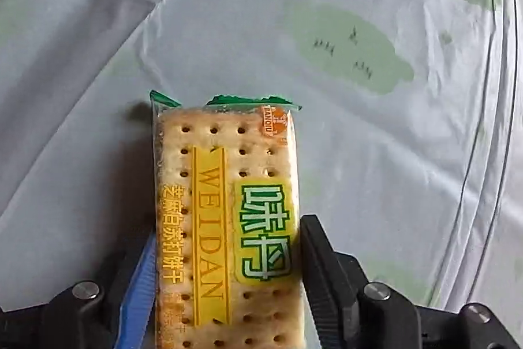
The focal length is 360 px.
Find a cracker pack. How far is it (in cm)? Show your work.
Pixel: (227, 175)
Edge pixels: (157, 243), (297, 240)
Span in the image = √((297 − 157)² + (243 − 240)²) = 140 px
Real span ≈ 4.3 cm
Depth = focal length × real span / span in the image = 360 × 4.3 / 140 = 11.1 cm
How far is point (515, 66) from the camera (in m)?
0.17
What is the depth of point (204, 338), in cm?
9.2
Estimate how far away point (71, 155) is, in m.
0.13
